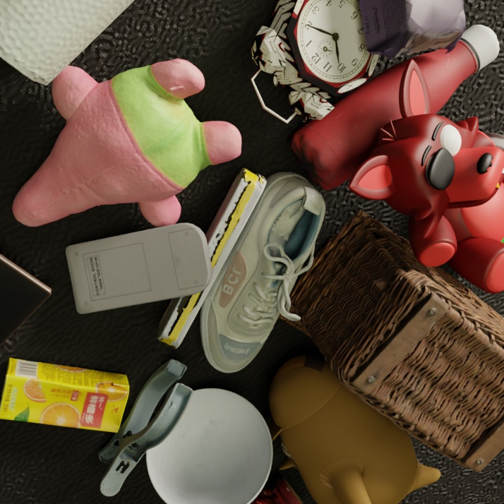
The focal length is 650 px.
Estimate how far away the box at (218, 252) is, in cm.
70.0
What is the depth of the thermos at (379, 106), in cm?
68.5
